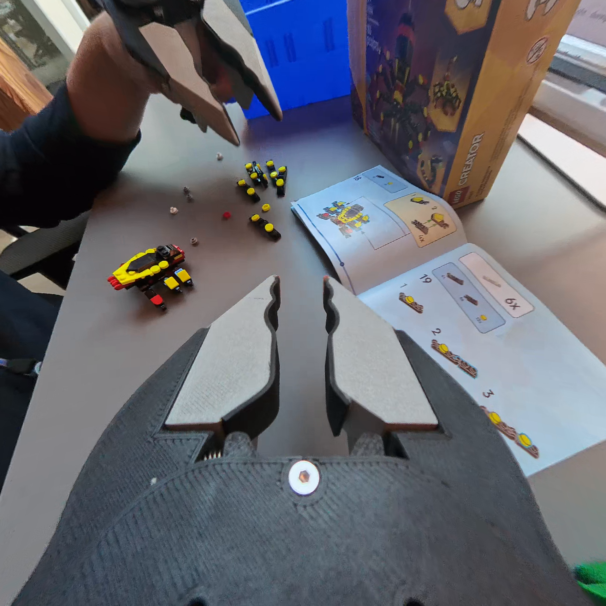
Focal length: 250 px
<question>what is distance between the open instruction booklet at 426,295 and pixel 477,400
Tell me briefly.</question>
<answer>7.2 cm</answer>
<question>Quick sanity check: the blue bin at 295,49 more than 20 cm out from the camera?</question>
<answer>Yes</answer>
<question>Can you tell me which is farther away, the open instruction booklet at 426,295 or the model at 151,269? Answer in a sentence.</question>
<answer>The model is further away.</answer>
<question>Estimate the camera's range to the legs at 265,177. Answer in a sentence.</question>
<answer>The camera is 29.0 cm from the legs at 265,177.</answer>
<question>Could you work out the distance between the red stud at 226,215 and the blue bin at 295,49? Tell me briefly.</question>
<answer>~22.0 cm</answer>
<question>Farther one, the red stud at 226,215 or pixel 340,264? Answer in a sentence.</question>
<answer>The red stud at 226,215 is further away.</answer>
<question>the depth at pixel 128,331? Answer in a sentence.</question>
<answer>The depth is 23.1 cm.</answer>
